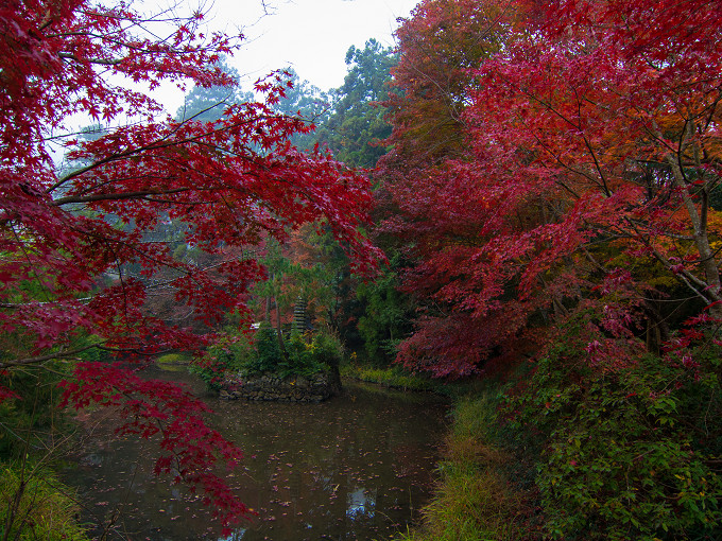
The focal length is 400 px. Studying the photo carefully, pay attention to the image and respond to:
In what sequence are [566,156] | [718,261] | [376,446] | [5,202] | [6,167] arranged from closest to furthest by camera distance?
[5,202], [6,167], [718,261], [566,156], [376,446]

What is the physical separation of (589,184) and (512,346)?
10.9 feet

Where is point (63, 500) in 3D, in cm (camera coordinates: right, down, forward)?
(-321, 248, 447)

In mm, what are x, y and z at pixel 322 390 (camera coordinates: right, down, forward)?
(-1145, 3616, 12107)

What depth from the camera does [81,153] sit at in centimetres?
270

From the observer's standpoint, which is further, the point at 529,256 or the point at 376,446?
the point at 376,446

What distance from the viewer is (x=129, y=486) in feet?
19.2

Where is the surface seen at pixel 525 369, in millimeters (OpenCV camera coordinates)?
(3051, 1842, 7342)

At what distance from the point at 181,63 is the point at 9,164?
1.38 meters

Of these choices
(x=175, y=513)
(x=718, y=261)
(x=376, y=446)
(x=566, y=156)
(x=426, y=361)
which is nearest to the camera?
(x=718, y=261)

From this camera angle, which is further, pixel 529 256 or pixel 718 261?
pixel 529 256

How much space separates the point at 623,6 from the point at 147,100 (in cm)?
370

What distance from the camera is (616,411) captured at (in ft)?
9.23

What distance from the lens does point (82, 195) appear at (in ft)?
9.53

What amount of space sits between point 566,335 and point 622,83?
228 centimetres

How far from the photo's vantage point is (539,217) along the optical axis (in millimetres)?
7070

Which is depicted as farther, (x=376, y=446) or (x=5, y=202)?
(x=376, y=446)

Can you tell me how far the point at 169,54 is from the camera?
3099 mm

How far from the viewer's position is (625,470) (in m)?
2.61

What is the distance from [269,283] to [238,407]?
3.54m

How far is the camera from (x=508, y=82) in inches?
151

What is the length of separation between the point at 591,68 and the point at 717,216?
3.05 meters

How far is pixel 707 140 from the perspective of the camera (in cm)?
377
